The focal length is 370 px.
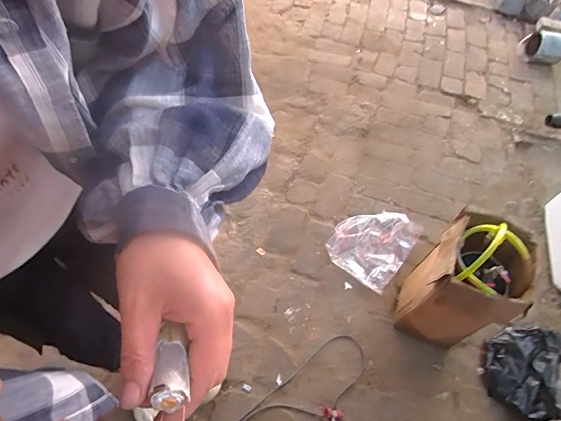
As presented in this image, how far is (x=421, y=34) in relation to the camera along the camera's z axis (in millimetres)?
2091

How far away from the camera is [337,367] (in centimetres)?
114.3

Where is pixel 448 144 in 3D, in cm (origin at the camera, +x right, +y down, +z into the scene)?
(77.6, -30.3, 169.9)

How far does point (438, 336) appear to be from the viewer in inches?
41.50

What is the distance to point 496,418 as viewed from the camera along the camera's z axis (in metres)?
1.059

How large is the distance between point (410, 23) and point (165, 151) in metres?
2.365

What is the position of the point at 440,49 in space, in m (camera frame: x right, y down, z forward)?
(0.914, -0.920, 2.108)

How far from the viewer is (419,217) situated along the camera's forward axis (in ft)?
4.856

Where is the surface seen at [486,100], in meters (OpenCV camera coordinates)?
(1.028, -0.550, 1.846)

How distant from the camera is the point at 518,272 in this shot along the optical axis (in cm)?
90.1

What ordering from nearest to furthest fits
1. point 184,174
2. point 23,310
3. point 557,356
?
point 184,174
point 23,310
point 557,356

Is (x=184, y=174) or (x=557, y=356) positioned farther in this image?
(x=557, y=356)

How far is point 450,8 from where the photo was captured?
228.4cm

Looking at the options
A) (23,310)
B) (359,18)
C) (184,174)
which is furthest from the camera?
(359,18)

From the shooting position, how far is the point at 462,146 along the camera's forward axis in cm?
165.4

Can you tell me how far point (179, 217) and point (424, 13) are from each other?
2542mm

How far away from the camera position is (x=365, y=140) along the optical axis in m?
1.694

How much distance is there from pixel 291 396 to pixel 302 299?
11.98 inches

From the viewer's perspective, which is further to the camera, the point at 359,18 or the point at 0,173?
the point at 359,18

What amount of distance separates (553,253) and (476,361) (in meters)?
0.484

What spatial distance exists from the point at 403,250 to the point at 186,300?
1.269 metres

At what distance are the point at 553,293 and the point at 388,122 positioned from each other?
0.966m

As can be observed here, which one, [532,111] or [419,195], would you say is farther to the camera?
[532,111]
